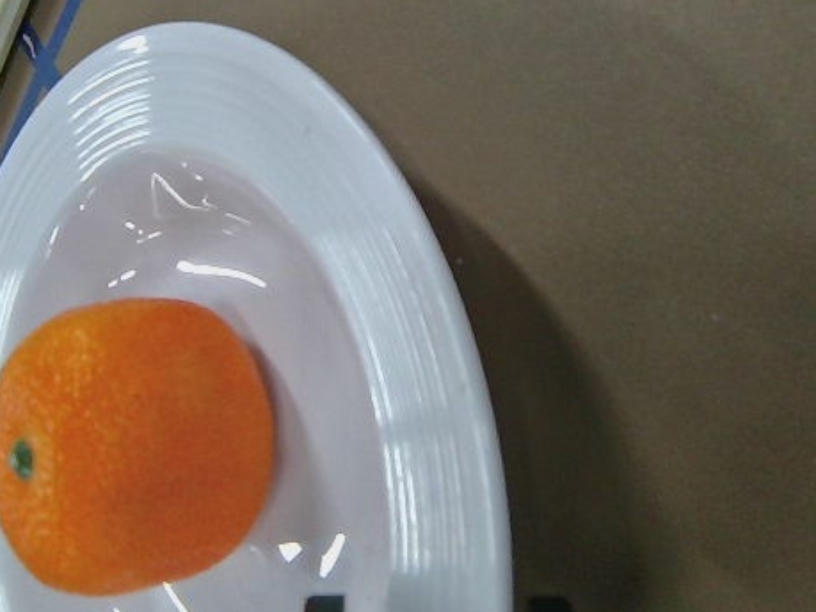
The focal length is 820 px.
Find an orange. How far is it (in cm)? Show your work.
Location: (128, 456)
Edge pixels: (130, 299), (130, 589)
Apparent span = 589 - 299 = 290 px
Physical span ≈ 6.4 cm
Distance from the camera = focal length · physical span / apparent span = 820 · 6.4 / 290 = 18.1 cm
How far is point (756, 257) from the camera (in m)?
0.140
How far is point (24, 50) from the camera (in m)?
0.333
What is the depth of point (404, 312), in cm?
14.7
